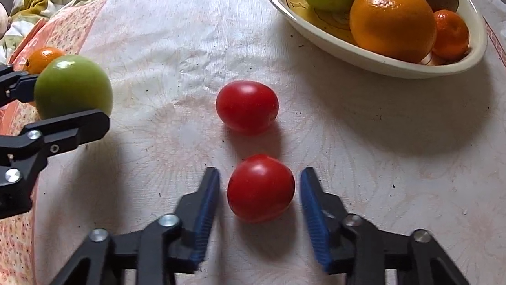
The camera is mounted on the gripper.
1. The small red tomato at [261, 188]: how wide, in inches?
About 1.2 inches
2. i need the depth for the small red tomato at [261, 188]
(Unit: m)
About 0.101 metres
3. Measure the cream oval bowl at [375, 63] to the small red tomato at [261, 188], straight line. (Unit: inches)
About 3.4 inches
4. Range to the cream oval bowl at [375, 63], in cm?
About 11.7 centimetres
